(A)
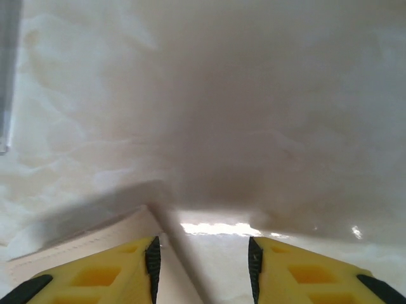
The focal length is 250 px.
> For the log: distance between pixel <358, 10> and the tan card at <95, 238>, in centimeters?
13.1
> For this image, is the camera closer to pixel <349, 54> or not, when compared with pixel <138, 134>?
Yes
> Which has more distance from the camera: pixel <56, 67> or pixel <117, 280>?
pixel <56, 67>
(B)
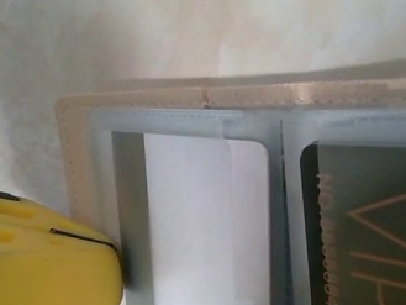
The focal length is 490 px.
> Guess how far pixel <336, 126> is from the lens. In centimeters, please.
7.4
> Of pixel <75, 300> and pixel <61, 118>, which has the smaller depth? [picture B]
pixel <75, 300>
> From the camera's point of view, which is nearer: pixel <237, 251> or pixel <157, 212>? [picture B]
pixel <237, 251>
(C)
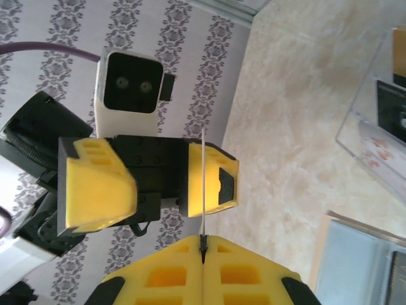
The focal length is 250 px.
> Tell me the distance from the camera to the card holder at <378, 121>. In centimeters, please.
21.7
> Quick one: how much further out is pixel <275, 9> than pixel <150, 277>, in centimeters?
49.4
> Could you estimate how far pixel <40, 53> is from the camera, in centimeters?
63.1
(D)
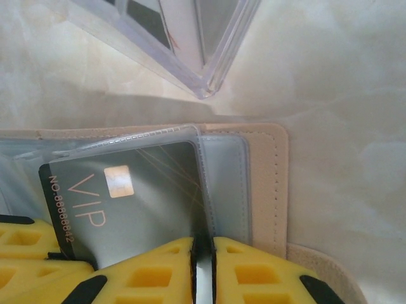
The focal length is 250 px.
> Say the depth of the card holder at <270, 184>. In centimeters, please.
8.1
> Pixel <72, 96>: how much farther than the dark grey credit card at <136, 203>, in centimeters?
2.5
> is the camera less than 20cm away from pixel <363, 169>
Yes
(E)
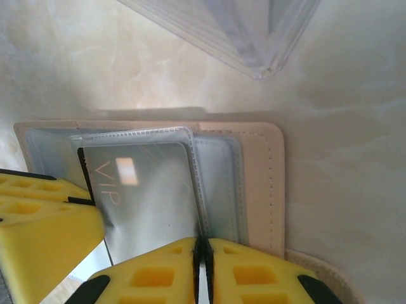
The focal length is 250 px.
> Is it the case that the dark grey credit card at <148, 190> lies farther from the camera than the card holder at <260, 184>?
Yes
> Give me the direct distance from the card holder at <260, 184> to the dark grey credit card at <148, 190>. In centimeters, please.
4.4
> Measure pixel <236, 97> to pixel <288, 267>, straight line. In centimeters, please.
4.9
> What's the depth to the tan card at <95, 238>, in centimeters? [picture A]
11.1
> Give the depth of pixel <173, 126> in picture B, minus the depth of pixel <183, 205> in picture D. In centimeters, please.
2.0
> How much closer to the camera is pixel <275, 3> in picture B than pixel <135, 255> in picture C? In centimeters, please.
66.8
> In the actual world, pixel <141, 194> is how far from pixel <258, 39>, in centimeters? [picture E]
6.9
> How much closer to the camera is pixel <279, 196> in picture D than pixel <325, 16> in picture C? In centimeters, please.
29.8
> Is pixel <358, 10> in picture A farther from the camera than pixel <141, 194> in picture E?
No
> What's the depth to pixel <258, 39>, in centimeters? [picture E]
6.5
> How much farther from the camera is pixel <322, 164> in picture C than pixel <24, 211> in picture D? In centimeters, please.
18.9
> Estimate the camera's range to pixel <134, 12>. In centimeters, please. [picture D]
8.8
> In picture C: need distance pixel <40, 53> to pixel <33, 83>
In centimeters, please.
7.8
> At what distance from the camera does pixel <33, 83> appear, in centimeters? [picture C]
63.6
